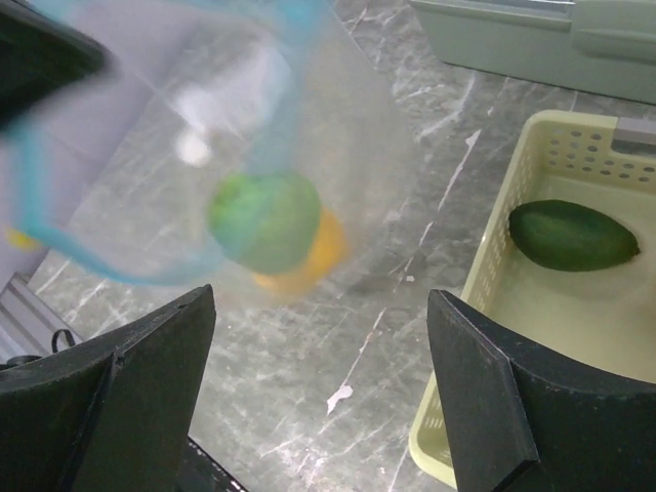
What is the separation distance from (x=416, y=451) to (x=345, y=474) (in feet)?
0.401

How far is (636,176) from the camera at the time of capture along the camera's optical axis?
36.8 cm

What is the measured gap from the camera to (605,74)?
0.392 metres

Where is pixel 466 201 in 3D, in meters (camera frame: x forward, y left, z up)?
(0.445, -0.140, 0.045)

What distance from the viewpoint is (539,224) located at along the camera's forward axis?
0.350 meters

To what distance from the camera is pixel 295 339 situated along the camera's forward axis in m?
0.464

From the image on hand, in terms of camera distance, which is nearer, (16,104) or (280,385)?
(16,104)

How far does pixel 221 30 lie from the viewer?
27.26 inches

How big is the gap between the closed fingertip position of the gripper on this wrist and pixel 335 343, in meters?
0.307

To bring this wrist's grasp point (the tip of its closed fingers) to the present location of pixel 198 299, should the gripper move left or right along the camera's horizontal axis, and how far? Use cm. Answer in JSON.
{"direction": "left", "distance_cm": 3.6}

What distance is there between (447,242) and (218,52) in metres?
0.471

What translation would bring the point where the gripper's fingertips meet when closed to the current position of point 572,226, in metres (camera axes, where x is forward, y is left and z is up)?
(0.193, -0.194, 0.034)

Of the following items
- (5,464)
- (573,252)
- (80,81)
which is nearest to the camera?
(5,464)

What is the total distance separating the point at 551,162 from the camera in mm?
400

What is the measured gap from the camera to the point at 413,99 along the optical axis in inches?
20.17

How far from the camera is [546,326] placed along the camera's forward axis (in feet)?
1.234

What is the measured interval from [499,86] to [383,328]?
0.289m

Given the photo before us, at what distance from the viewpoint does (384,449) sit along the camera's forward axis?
0.394 m

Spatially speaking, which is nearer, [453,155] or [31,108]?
[31,108]

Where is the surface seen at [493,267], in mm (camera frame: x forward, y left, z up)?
(370, -139, -18)

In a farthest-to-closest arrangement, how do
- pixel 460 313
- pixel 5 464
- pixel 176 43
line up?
pixel 176 43 > pixel 460 313 > pixel 5 464

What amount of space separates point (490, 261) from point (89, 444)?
0.332 metres

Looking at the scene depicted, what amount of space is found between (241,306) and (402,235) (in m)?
0.196

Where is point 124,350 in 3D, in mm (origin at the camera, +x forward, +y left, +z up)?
(91, 42, -21)

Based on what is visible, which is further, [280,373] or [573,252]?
[280,373]

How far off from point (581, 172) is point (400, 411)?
10.70 inches

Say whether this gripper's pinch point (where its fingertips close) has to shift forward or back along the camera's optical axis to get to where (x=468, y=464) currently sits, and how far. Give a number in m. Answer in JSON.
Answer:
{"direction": "back", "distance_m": 0.047}
